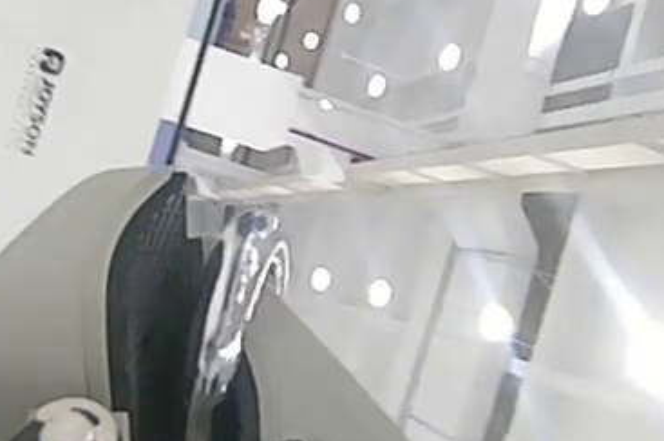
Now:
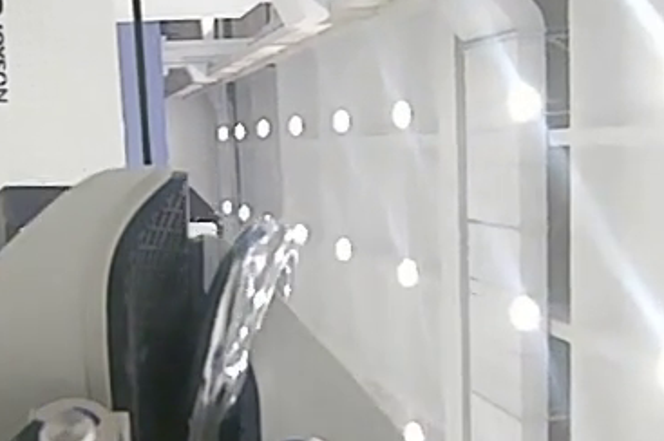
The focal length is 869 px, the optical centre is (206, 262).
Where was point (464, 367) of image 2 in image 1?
out of view
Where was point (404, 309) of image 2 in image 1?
out of view
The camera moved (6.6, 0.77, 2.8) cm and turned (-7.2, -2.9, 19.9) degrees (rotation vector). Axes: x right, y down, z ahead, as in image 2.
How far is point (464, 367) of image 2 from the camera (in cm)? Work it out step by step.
Same point in image 1: out of view, so can't triangulate
Depth by eye ≈ 576.8 cm
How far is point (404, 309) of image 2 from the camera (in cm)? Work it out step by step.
Same point in image 1: out of view, so can't triangulate
Depth by eye ≈ 626.4 cm
